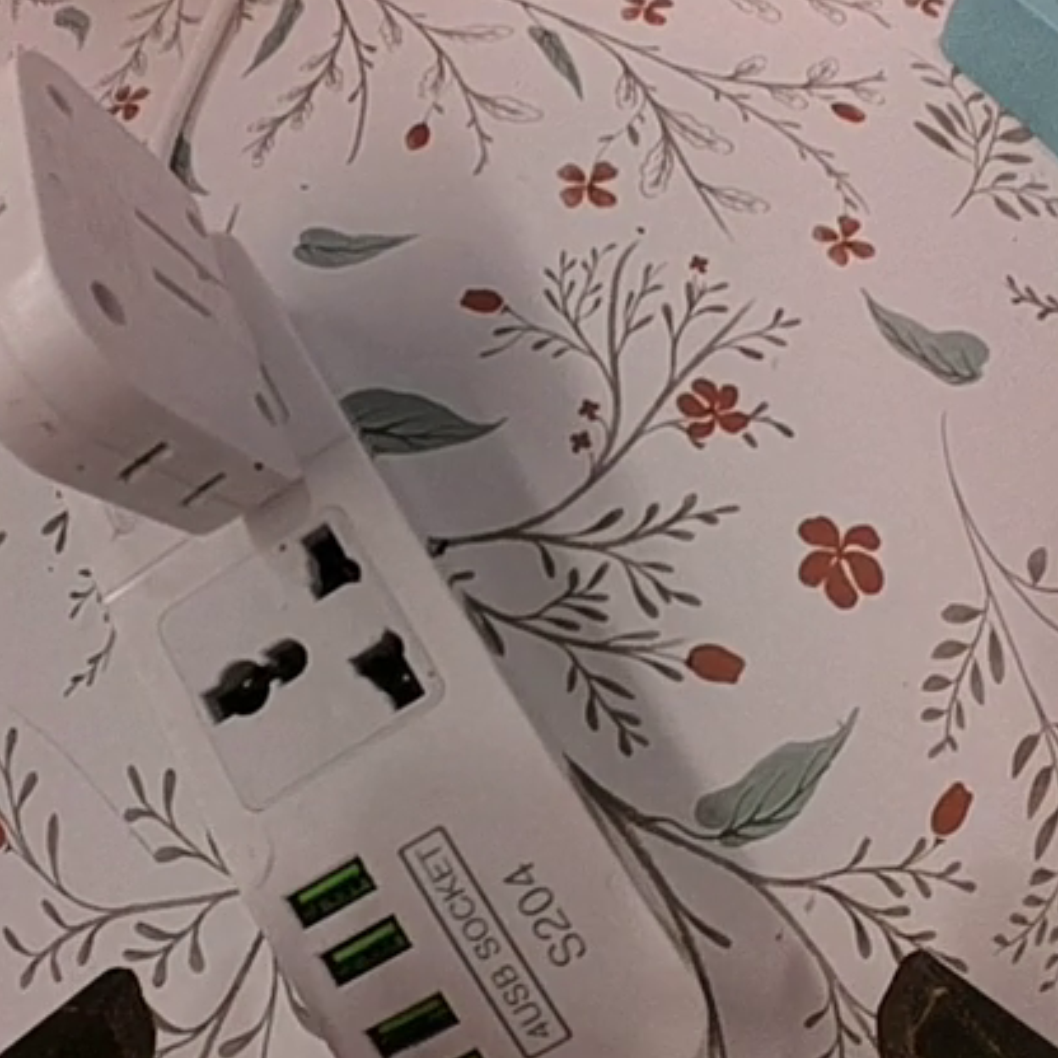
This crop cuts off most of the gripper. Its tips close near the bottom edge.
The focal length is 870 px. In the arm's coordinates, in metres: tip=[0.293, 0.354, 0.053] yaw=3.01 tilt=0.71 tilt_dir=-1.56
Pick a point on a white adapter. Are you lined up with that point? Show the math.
White adapter: at (487, 972)
Spot straight below the gripper: (526, 999)
Error right in the picture ≈ -0.004 m
Error up in the picture ≈ 0.003 m
Picture right, in the arm's axes = (cos(yaw), sin(yaw)) = (cos(3.01), sin(3.01)) = (-0.991, 0.131)
Picture up, in the arm's axes = (-sin(yaw), cos(yaw)) = (-0.131, -0.991)
Move = error right × picture right + error up × picture up = -0.004 × (-0.991, 0.131) + 0.003 × (-0.131, -0.991) = (0.004, -0.003) m
New position = tip + move = (0.293, 0.354) + (0.004, -0.003) = (0.297, 0.351) m
Distance to move = √(0.004² + (-0.003)²) = 0.005 m
Lined up (within 0.02 m)? 0.005 < 0.02, so yes
